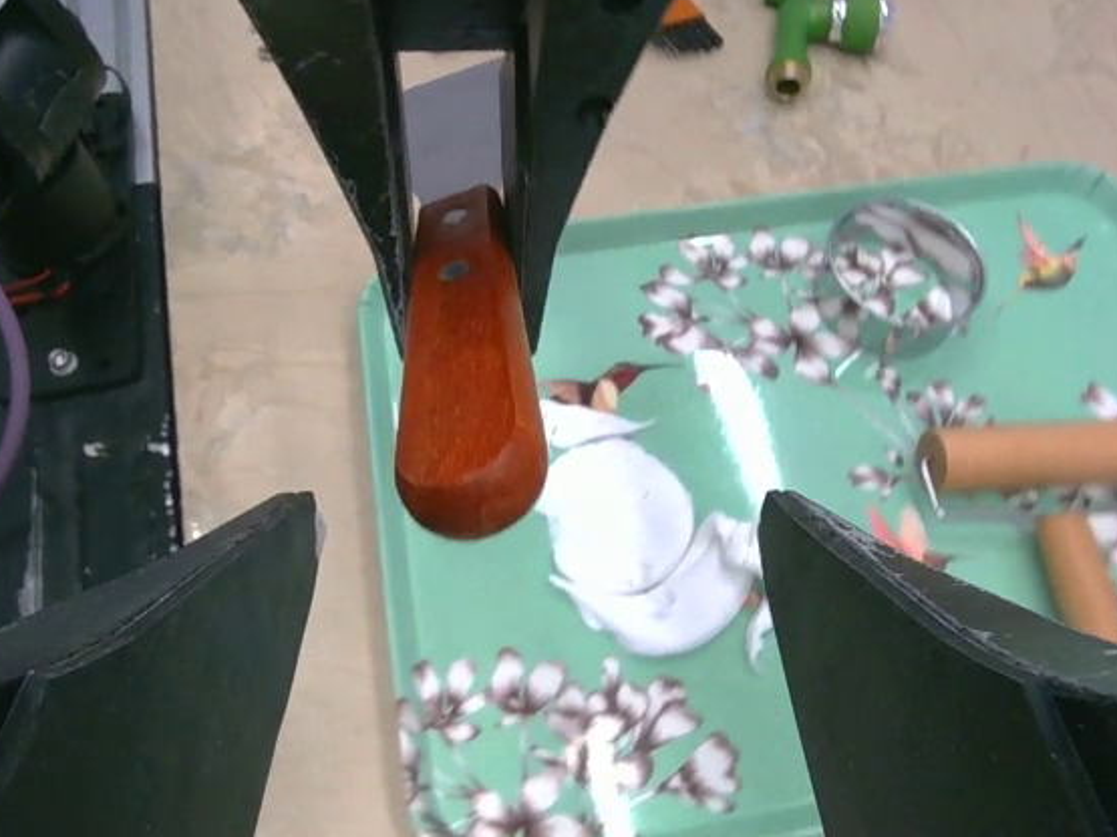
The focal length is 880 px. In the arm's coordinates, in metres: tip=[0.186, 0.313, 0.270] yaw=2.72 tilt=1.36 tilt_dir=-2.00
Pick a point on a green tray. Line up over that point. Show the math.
Green tray: pixel (554, 681)
Spot straight below the gripper: (538, 520)
Error right in the image ≈ 0.015 m
Error up in the image ≈ 0.024 m, after correcting for the viewing angle (in raw pixels, the point is below the landing spot)
Image right, in the arm's axes = (cos(yaw), sin(yaw)) = (cos(2.72), sin(2.72)) = (-0.912, 0.409)
Image up, in the arm's axes = (-sin(yaw), cos(yaw)) = (-0.409, -0.912)
Move = error right · image right + error up · image up = 0.015 · (-0.912, 0.409) + 0.024 · (-0.409, -0.912) = (-0.023, -0.016) m
New position = tip + move = (0.186, 0.313) + (-0.023, -0.016) = (0.163, 0.297) m
Length of the move = √((-0.023)² + (-0.016)²) = 0.028 m
Already lined up (within 0.02 m)? 0.028 ≥ 0.02, so no
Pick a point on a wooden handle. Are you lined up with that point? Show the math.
Wooden handle: pixel (471, 429)
Spot straight below the gripper: (538, 520)
Error right in the image ≈ -0.012 m
Error up in the image ≈ 0.013 m
Image right, in the arm's axes = (cos(yaw), sin(yaw)) = (cos(2.72), sin(2.72)) = (-0.912, 0.409)
Image up, in the arm's axes = (-sin(yaw), cos(yaw)) = (-0.409, -0.912)
Move = error right · image right + error up · image up = -0.012 · (-0.912, 0.409) + 0.013 · (-0.409, -0.912) = (0.006, -0.017) m
New position = tip + move = (0.186, 0.313) + (0.006, -0.017) = (0.192, 0.296) m
Length of the move = √(0.006² + (-0.017)²) = 0.018 m
Lined up (within 0.02 m)? 0.018 < 0.02, so yes
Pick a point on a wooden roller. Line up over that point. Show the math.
Wooden roller: pixel (1011, 459)
Spot straight below the gripper: (538, 520)
Error right in the image ≈ 0.227 m
Error up in the image ≈ 0.117 m
Image right, in the arm's axes = (cos(yaw), sin(yaw)) = (cos(2.72), sin(2.72)) = (-0.912, 0.409)
Image up, in the arm's axes = (-sin(yaw), cos(yaw)) = (-0.409, -0.912)
Move = error right · image right + error up · image up = 0.227 · (-0.912, 0.409) + 0.117 · (-0.409, -0.912) = (-0.255, -0.014) m
New position = tip + move = (0.186, 0.313) + (-0.255, -0.014) = (-0.069, 0.299) m
Length of the move = √((-0.255)² + (-0.014)²) = 0.255 m
Already lined up (within 0.02 m)? 0.255 ≥ 0.02, so no
